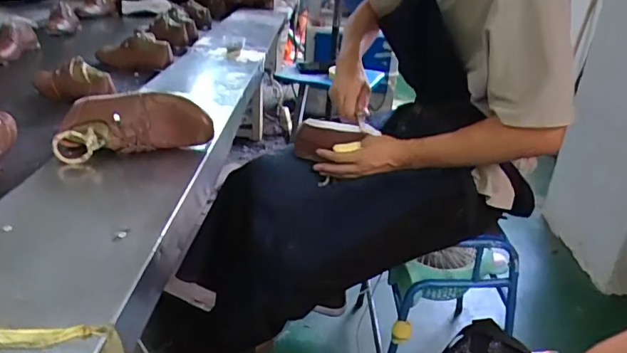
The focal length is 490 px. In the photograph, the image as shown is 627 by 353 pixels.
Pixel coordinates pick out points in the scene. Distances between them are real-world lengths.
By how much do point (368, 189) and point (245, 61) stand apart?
612 millimetres

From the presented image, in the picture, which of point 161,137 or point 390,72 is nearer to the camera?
point 161,137

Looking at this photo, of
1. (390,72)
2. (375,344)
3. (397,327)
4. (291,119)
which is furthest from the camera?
(291,119)

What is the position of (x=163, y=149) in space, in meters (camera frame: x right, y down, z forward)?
(-0.234, -0.043, 0.761)

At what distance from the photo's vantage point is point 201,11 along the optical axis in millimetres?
2127

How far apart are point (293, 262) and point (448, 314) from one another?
596mm

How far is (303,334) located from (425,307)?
33.1cm

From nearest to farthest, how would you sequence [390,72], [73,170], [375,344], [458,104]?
[73,170] < [458,104] < [375,344] < [390,72]

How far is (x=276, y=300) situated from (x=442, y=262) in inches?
14.93

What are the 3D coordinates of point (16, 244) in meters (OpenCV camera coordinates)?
(-0.339, 0.078, 0.556)

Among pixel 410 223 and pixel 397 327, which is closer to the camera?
pixel 410 223

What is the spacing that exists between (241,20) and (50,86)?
114.0 centimetres

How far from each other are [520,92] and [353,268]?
426 millimetres

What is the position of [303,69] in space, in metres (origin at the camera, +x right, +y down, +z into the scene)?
(-0.031, -0.320, 1.454)

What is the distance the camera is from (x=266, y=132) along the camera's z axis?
245.5 centimetres

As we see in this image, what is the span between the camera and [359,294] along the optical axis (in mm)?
1220

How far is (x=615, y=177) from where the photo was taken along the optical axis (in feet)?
4.570

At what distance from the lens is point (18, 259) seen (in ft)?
1.830

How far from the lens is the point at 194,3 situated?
7.009 ft

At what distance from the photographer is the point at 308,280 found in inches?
36.76

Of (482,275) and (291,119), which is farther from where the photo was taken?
(291,119)

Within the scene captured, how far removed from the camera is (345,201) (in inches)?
36.61

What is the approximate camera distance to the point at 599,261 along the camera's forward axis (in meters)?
1.479
